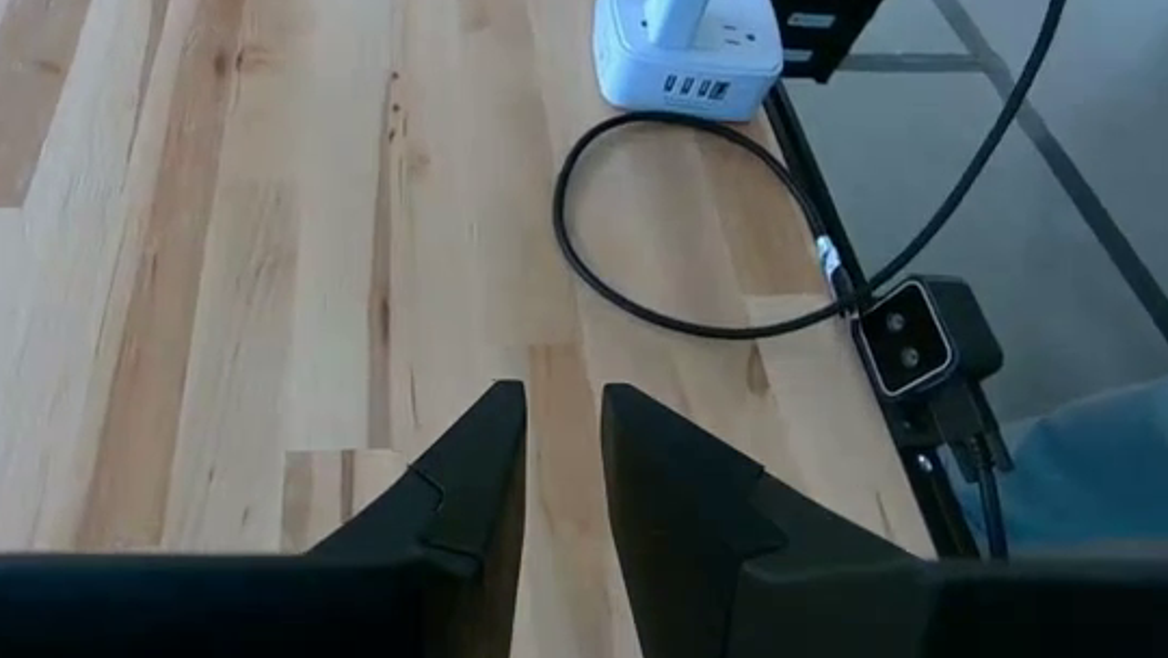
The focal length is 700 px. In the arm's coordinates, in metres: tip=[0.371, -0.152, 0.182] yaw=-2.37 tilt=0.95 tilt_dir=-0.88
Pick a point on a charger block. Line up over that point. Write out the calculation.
Charger block: pixel (708, 79)
Where the gripper would land: (471, 622)
Offset right in the image ≈ 0.123 m
Offset up in the image ≈ 0.274 m
Image right, in the arm's axes = (cos(yaw), sin(yaw)) = (cos(-2.37), sin(-2.37)) = (-0.717, -0.697)
Image up, in the arm's axes = (-sin(yaw), cos(yaw)) = (0.697, -0.717)
Move = offset right · image right + offset up · image up = 0.123 · (-0.717, -0.697) + 0.274 · (0.697, -0.717) = (0.103, -0.282) m
Goal = tip + move = (0.371, -0.152) + (0.103, -0.282) = (0.474, -0.434) m
Distance to move = √(0.103² + (-0.282)²) = 0.300 m
Already lined up (within 0.02 m)? 0.300 ≥ 0.02, so no
